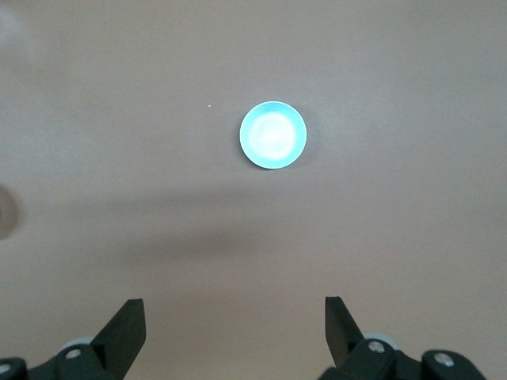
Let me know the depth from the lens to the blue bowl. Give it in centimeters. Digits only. 58.7
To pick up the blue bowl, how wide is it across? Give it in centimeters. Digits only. 12.3
